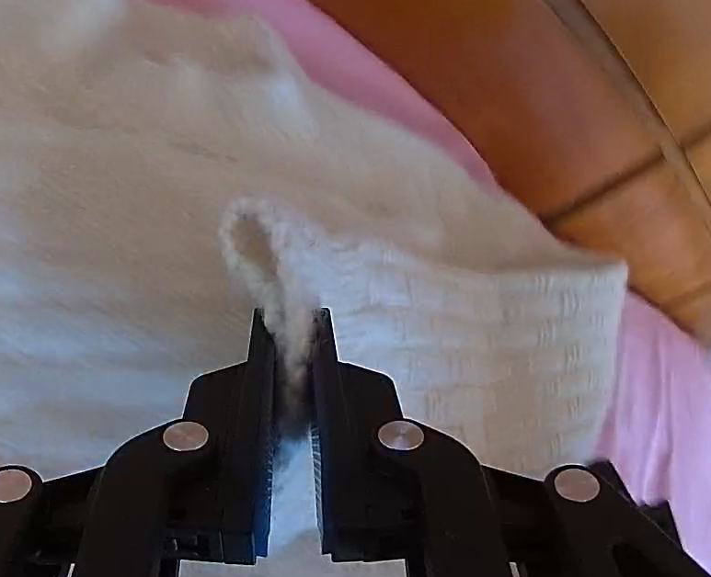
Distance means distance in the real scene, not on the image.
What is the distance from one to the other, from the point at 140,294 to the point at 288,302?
0.068 metres

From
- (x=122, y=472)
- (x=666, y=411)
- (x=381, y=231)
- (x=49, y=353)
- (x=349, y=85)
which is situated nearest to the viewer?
(x=122, y=472)

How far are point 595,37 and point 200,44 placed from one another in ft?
1.132

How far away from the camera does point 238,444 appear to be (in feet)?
0.273

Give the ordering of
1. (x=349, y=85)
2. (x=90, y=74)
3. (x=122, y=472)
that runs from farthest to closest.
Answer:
(x=349, y=85)
(x=90, y=74)
(x=122, y=472)

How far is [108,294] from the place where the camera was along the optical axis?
15.8cm

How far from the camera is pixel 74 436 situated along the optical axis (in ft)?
0.455

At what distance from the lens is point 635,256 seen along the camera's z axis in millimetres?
726

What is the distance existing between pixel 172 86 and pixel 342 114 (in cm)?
10.5

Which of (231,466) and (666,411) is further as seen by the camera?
(666,411)

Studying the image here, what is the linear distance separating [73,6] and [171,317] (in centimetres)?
11.9

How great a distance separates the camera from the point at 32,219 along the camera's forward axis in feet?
0.477

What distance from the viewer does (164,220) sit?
0.177 metres

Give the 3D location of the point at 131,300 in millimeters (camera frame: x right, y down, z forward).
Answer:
(-66, 5, 162)

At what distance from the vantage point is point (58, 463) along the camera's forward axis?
0.133m

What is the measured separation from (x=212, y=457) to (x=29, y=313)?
0.092m

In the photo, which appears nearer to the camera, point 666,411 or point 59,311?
point 59,311

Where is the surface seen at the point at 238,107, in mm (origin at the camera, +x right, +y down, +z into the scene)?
(-47, -73, 219)

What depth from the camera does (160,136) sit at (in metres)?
0.186

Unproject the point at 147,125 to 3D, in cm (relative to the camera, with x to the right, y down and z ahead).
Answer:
(-7.2, -5.5, 18.3)

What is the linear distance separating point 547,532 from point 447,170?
11.15 inches

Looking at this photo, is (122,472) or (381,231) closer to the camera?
(122,472)

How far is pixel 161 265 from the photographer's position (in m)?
0.172
